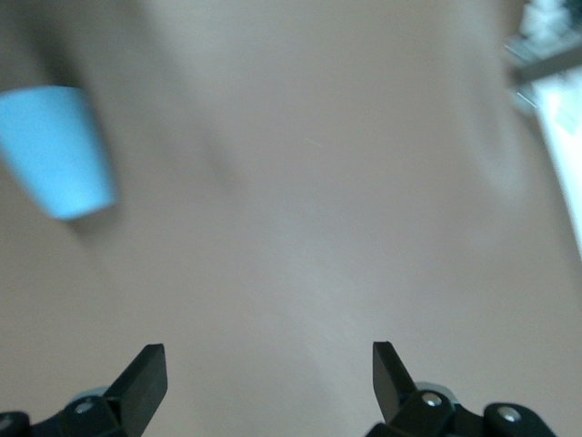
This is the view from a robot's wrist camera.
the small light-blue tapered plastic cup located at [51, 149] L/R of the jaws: left
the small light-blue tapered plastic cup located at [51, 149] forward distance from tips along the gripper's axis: 0.162 meters
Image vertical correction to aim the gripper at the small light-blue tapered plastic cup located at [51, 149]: up
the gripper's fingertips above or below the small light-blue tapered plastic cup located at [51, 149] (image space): below
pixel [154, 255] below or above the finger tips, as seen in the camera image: above
